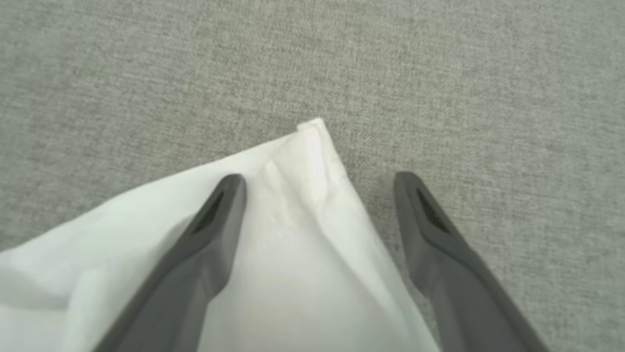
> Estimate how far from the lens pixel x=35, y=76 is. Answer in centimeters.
Around 10.9cm.
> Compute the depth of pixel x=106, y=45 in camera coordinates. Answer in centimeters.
Around 11.4cm.
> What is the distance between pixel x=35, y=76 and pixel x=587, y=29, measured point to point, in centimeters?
Around 20.8cm.
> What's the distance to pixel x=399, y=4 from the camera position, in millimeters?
Around 138mm.
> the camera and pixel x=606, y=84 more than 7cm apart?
Yes.
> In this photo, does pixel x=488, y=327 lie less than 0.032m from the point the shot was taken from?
No.
